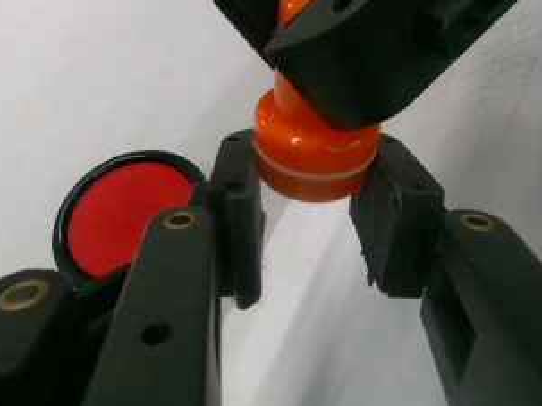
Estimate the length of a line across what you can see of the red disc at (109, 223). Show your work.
Actual size: about 5.5 cm
Edges: (74, 260), (167, 164)
Size in pixels = sqrt((167 - 74)^2 + (260 - 164)^2) = 134 px
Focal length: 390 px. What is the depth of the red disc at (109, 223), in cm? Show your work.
Depth = focal length * actual size / size in pixels = 390 * 5.5 / 134 = 16.0 cm
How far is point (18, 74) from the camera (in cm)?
23.6
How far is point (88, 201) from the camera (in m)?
0.17
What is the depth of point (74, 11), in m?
0.26
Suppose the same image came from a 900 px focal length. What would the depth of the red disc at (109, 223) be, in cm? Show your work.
Depth = focal length * actual size / size in pixels = 900 * 5.5 / 134 = 36.9 cm
